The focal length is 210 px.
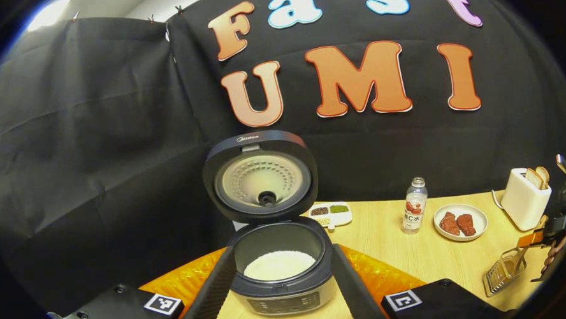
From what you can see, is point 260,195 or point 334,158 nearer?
point 260,195

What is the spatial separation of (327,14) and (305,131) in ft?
1.860

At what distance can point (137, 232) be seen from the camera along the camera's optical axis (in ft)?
2.019

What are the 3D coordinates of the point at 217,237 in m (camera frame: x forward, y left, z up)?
(1.116, 0.400, -0.537)

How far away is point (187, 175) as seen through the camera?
0.915 meters

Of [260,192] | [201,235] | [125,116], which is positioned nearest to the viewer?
[260,192]

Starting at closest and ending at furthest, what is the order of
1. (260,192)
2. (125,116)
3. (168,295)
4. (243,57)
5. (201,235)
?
(168,295) < (260,192) < (125,116) < (243,57) < (201,235)

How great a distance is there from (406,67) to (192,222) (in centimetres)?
124.0

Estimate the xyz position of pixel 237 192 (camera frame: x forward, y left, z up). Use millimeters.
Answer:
(445, 103, -86)

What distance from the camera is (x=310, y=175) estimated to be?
41.1 centimetres

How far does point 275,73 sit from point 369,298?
0.858m

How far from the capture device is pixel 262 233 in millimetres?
479

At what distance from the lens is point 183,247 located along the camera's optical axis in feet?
2.756

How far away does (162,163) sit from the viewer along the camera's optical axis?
0.792 m

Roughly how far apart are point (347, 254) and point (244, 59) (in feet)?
3.071

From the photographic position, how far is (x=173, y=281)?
84mm

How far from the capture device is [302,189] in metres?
0.446

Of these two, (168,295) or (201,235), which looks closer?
(168,295)

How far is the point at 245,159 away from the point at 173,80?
36.57 inches

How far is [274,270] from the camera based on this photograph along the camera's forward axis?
0.423 meters

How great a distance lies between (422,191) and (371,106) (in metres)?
0.387

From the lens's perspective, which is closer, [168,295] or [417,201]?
[168,295]

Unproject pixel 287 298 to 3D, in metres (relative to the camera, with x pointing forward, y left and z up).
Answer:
(0.270, -0.008, -0.267)
